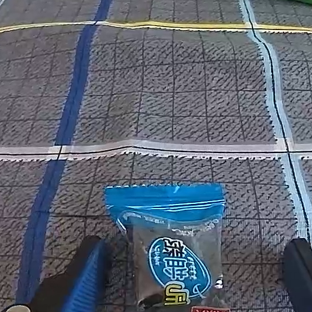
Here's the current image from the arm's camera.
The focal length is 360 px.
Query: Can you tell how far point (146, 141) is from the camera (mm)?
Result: 160
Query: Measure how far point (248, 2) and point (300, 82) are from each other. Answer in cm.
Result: 9.5
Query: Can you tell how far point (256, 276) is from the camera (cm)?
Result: 11.8
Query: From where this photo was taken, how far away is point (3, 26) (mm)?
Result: 243
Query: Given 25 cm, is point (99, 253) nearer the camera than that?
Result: yes
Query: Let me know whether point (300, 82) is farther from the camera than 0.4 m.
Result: no
